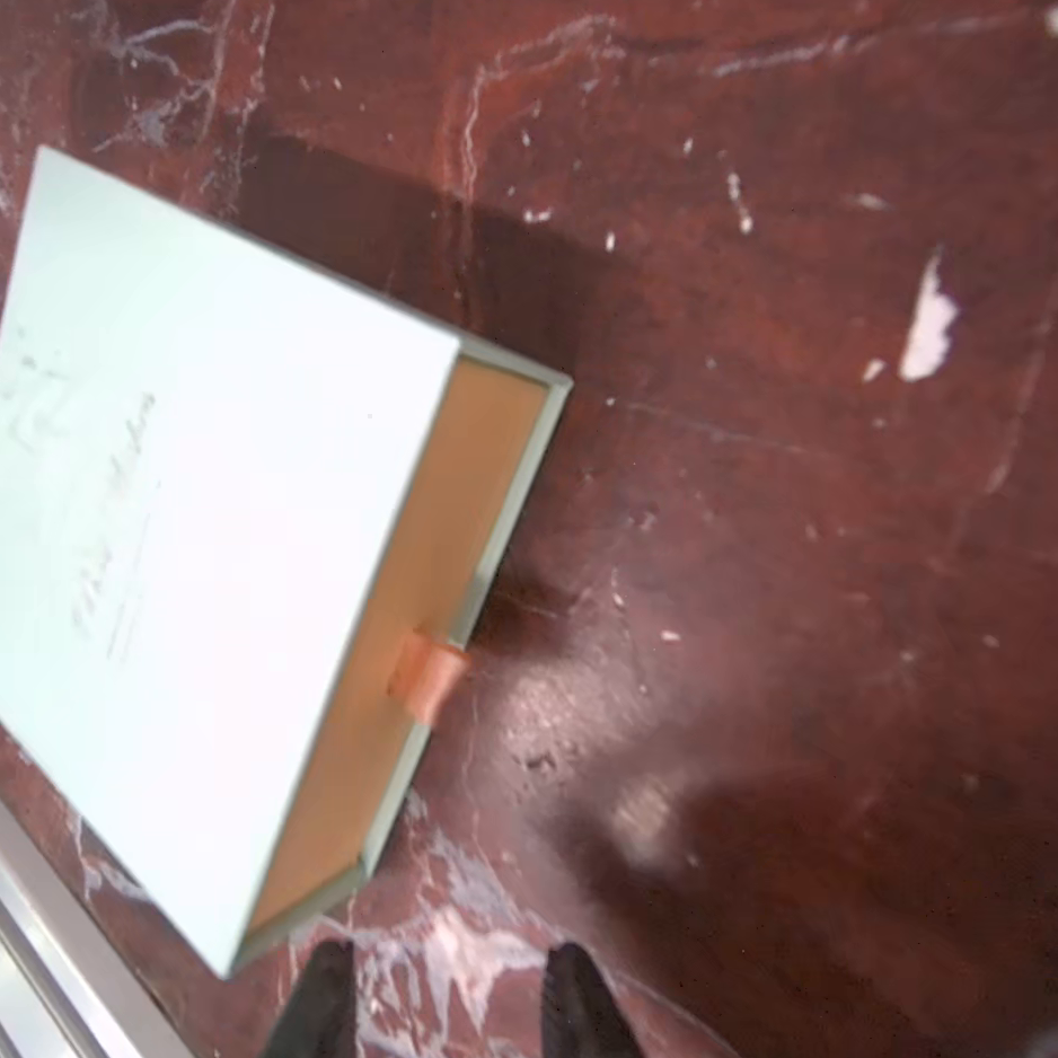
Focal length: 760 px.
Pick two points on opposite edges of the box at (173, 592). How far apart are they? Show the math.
Actual size: about 9.0 cm
Edges: (82, 817), (307, 265)
Apparent size = sqrt((307 - 82)^2 + (817 - 265)^2) = 596 px
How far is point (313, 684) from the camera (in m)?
0.100
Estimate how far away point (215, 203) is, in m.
0.158
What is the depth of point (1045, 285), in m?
0.088
